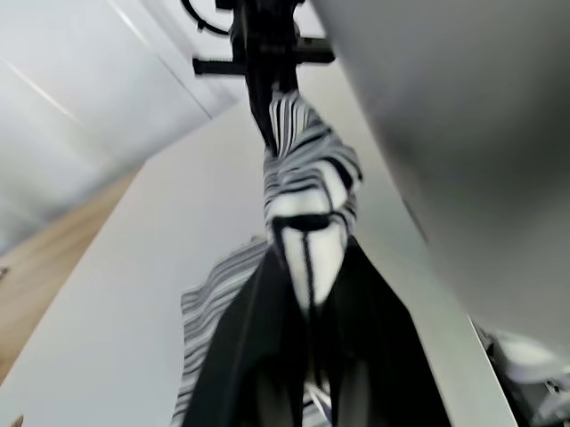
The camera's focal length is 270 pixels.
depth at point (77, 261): 54 cm
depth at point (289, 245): 6 cm
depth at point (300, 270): 6 cm
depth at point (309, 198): 6 cm
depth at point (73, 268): 53 cm
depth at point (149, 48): 64 cm
